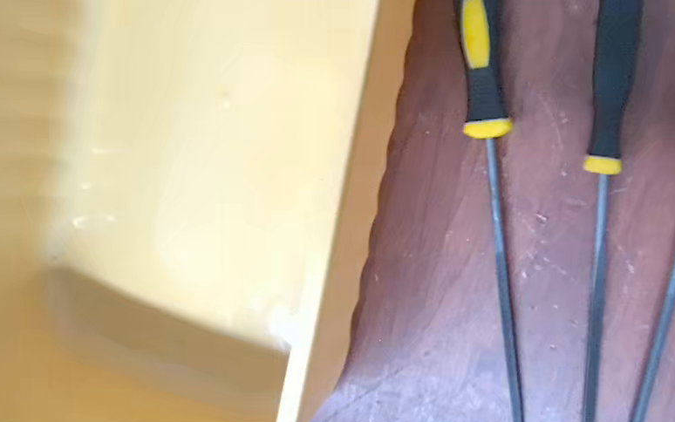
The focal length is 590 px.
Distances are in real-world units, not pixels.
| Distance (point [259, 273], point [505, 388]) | 10.3 cm |
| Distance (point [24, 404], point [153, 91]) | 11.4 cm |
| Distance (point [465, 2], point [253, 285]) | 13.1 cm |
